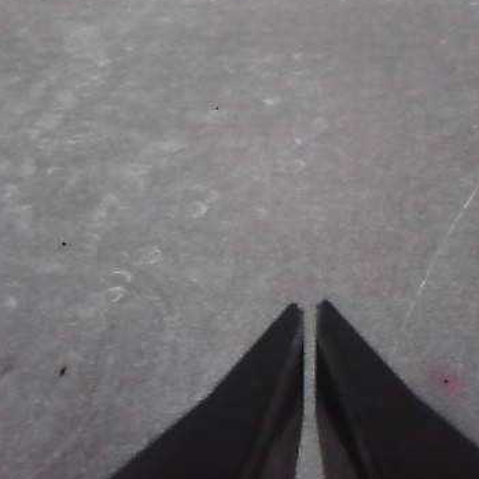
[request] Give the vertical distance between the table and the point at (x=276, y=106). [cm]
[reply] 0.0 centimetres
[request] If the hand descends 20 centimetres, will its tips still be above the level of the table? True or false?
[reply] false
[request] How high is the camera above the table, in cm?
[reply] 20.9 centimetres
